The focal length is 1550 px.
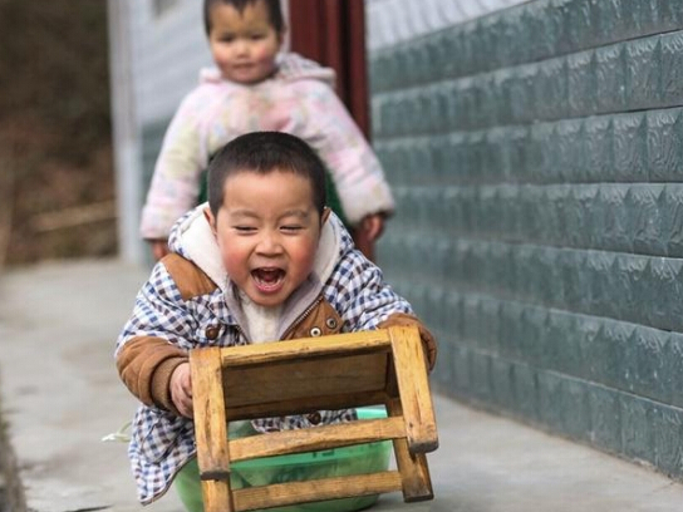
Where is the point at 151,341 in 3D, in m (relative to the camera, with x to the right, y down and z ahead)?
(-0.47, 0.21, 3.81)

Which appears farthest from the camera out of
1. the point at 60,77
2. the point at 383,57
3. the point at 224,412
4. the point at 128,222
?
the point at 60,77

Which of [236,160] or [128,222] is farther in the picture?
[128,222]

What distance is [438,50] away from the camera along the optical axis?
6.13 meters

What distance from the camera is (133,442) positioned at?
403cm

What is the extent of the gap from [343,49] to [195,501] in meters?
3.96

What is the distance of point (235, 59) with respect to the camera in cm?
514

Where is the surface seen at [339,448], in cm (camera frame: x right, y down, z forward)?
(0, 49, 394)

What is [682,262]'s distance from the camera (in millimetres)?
4211

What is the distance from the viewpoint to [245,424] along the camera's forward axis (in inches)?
161

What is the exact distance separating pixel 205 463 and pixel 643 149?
5.43 feet

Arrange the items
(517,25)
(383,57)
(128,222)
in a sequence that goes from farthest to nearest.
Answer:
(128,222), (383,57), (517,25)

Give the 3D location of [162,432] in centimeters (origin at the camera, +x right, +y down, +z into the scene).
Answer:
(-46, 45, 396)

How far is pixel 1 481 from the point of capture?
6752 mm

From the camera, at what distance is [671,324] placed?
14.1 feet

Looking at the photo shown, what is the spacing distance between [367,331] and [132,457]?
79 centimetres

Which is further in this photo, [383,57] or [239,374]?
[383,57]

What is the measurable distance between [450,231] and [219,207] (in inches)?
96.4

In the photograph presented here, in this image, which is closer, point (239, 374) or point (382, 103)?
point (239, 374)

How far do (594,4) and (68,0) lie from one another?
615 inches

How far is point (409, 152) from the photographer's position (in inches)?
258

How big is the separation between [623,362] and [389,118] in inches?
96.2

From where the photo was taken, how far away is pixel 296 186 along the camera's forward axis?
147 inches
